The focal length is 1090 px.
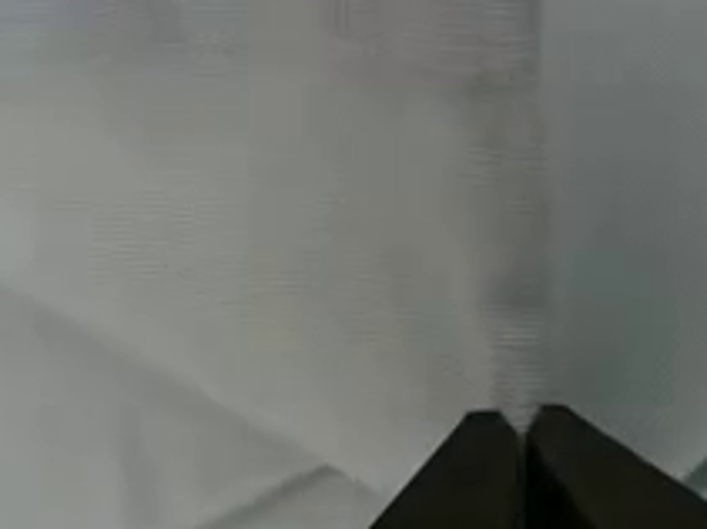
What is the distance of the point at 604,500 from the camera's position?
0.081 meters

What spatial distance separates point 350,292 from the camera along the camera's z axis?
0.466 ft

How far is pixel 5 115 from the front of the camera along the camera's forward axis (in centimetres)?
14.3

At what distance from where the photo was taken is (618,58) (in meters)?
0.131

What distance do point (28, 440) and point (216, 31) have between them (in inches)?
2.63

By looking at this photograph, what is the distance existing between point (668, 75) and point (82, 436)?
9.5 centimetres

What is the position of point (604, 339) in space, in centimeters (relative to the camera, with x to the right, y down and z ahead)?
(3.3, 1.0, 14.0)

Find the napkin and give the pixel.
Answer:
[507,380]

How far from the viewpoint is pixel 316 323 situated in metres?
0.144

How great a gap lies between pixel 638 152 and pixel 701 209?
0.036 feet

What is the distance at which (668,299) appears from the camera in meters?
0.138

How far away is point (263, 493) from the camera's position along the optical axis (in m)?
0.157

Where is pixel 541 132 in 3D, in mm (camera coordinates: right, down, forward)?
(23, -16, 133)

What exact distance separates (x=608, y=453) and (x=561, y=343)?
1.97 inches

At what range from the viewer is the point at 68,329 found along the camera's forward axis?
0.152m
